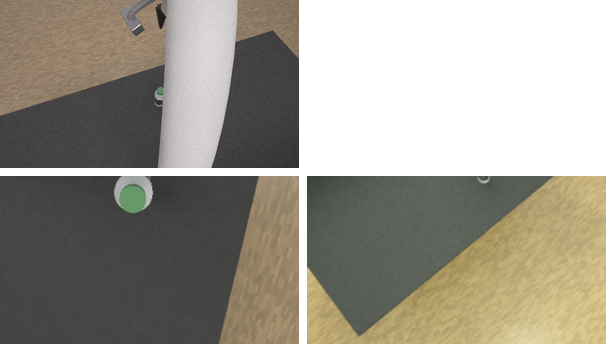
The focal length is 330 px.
<question>Is the bottle at pixel (133, 189) out past 20 centimeters from the camera?
A: Yes
B: No</question>
<answer>A: Yes</answer>
<question>how far between the bottle at pixel (133, 189) and pixel (280, 250)
A: 71 centimeters
B: 43 centimeters
C: 115 centimeters</question>
<answer>C: 115 centimeters</answer>
<question>depth from camera for pixel (280, 250)
A: 229 centimeters
B: 83 centimeters
C: 379 centimeters
D: 138 centimeters</question>
<answer>D: 138 centimeters</answer>
<question>Say the depth of pixel (224, 216).
A: 32 centimeters
B: 49 centimeters
C: 20 centimeters</question>
<answer>B: 49 centimeters</answer>
<question>I want to know how far pixel (40, 236) is from the camera.
A: 50 centimeters
B: 23 centimeters</question>
<answer>A: 50 centimeters</answer>
